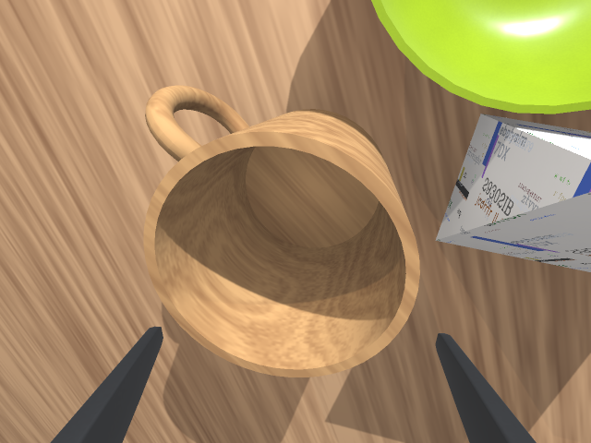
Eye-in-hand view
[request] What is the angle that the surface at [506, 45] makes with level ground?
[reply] Roughly 44 deg.
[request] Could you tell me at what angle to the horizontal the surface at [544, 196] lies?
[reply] Roughly 90 deg.
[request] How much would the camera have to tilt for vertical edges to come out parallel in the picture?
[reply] Roughly 64 deg.
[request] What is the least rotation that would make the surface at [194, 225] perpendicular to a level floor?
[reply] Roughly 2 deg.
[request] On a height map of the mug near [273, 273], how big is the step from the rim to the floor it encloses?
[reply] Roughly 9.5 cm.
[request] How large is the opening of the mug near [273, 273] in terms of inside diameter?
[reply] Roughly 8.9 cm.
